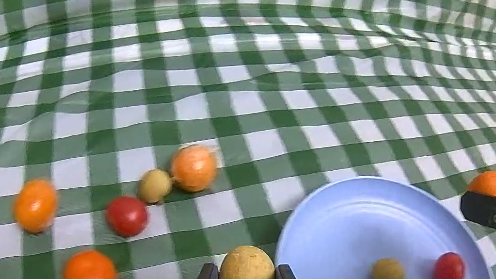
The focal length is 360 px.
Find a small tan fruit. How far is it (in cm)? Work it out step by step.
Pixel: (154, 187)
Edges: (142, 175), (164, 196)
Size in the image = sqrt((164 - 142)^2 + (196 - 175)^2) = 30 px
Physical size: about 2.5 cm
Depth = focal length * physical size / size in the image = 360 * 2.5 / 30 = 30.0 cm
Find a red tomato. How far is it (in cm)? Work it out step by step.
Pixel: (127, 215)
Edges: (113, 229), (141, 201)
Size in the image = sqrt((141 - 113)^2 + (229 - 201)^2) = 40 px
Physical size: about 3.1 cm
Depth = focal length * physical size / size in the image = 360 * 3.1 / 40 = 27.9 cm
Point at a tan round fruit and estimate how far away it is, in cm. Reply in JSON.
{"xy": [246, 278], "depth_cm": 14.1}
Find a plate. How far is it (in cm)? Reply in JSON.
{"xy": [356, 221], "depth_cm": 30.5}
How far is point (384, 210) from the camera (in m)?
0.315
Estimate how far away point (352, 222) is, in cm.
30.4
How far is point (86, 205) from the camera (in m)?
0.280
